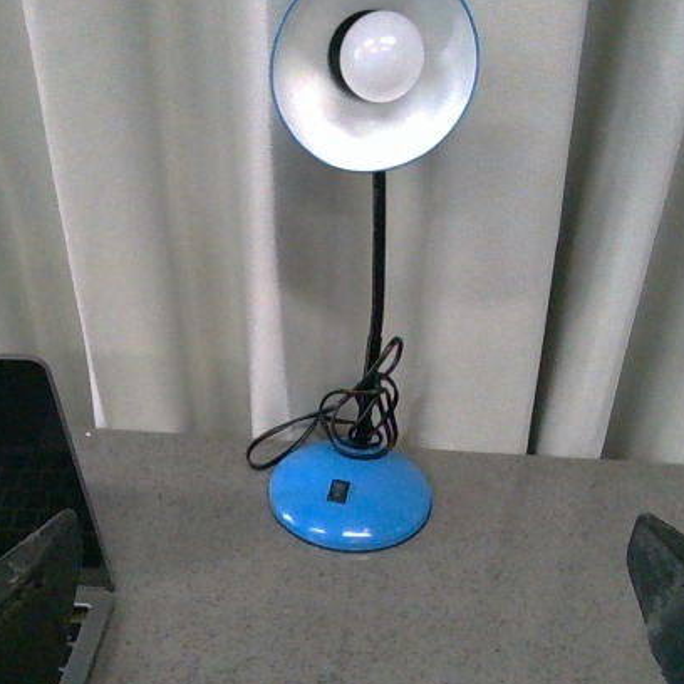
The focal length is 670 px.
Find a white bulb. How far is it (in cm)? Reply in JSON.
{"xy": [381, 57], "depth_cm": 37.1}
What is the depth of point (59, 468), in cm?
39.6
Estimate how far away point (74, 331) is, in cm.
66.8
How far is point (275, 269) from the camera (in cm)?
55.4
